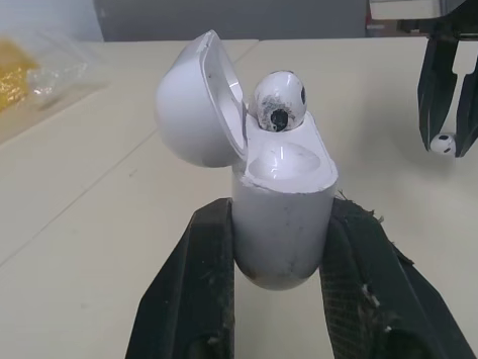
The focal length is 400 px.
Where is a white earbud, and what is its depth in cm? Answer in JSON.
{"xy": [443, 145], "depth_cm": 23.6}
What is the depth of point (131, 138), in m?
0.387
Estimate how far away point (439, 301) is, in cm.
6.3
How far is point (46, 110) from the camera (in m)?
0.454
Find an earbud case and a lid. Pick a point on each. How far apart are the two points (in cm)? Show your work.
Earbud case: pixel (284, 172), depth ≈ 7.4 cm
Lid: pixel (200, 111), depth ≈ 7.1 cm
Difference across the image ≈ 1.9 cm
Depth difference = 7.4 - 7.1 = 0.3 cm
Straight-line distance = sqrt(difference across the image^2 + depth difference^2) = sqrt(1.9^2 + 0.3^2) = 1.9 cm
